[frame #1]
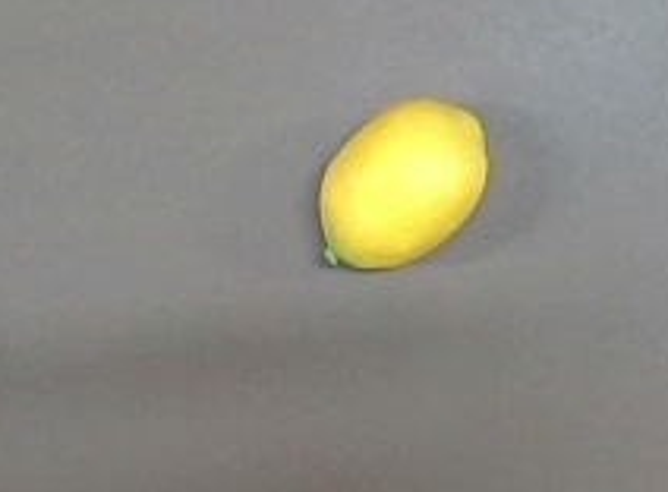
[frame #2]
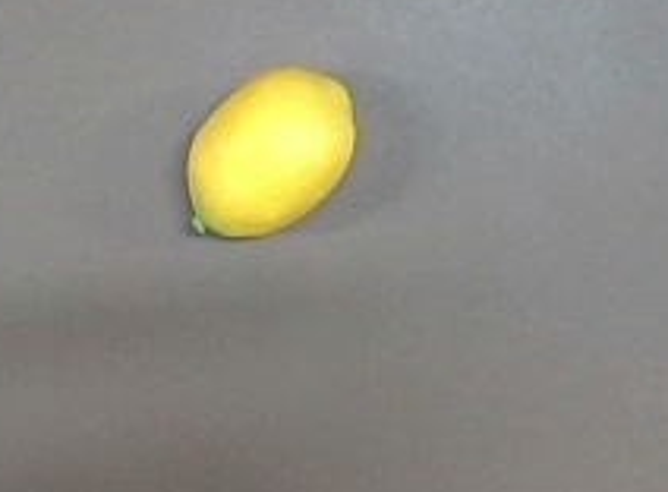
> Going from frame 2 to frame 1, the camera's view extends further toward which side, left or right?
Left
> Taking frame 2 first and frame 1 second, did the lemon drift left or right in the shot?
Right
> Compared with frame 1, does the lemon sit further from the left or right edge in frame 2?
Right
